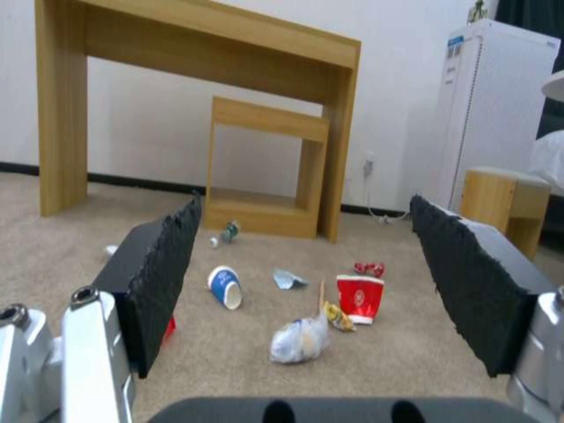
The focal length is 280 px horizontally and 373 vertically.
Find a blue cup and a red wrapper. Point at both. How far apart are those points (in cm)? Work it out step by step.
Blue cup: at (224, 285), depth ≈ 84.4 cm
Red wrapper: at (361, 292), depth ≈ 89.4 cm
Difference in the image plane ≈ 42.7 cm
Depth difference = 89.4 − 84.4 = 5.0 cm
Total distance = √(difference in the image plane² + depth difference²) = √(42.7² + 5.0²) = 43.0 cm
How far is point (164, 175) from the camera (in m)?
1.883
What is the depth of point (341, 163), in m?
1.459
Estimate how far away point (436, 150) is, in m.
1.852
